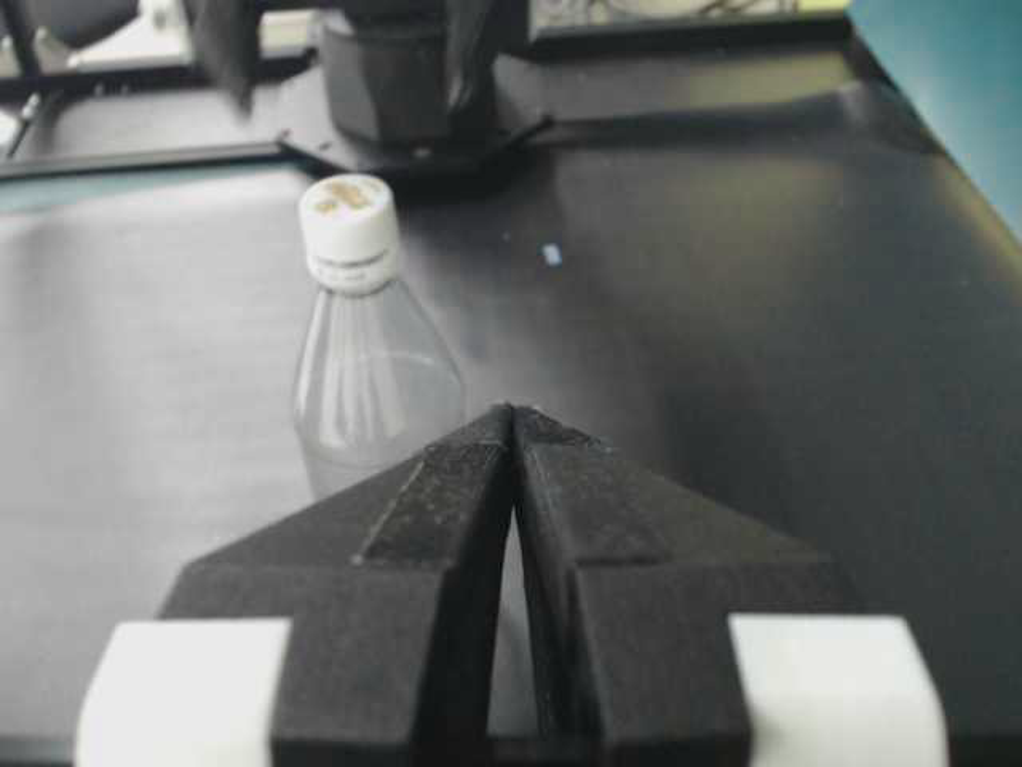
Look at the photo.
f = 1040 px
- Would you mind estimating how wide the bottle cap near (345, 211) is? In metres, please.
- 0.032 m
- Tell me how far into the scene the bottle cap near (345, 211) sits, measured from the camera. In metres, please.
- 0.351 m from the camera.
